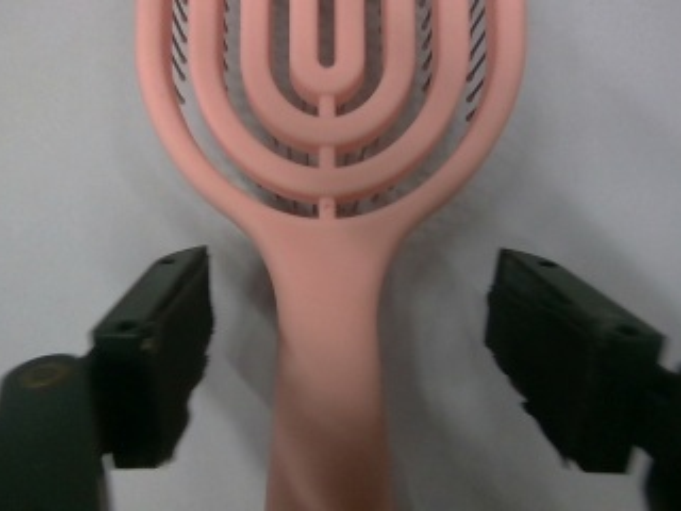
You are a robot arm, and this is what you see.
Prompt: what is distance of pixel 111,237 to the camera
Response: 11.4 centimetres

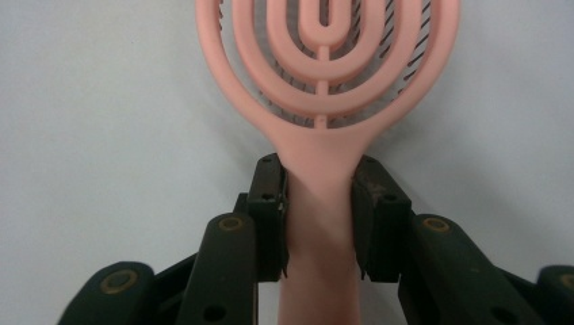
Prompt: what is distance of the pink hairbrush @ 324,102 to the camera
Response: 7.1 centimetres

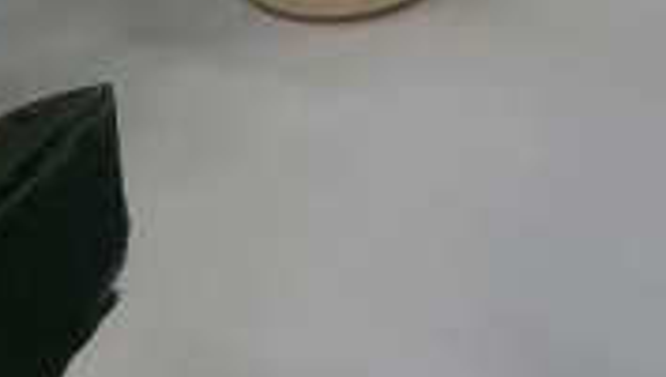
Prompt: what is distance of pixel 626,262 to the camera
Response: 22.5 centimetres

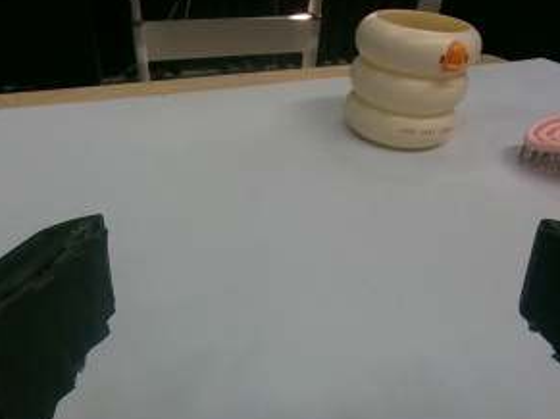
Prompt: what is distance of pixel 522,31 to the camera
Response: 135.9 centimetres

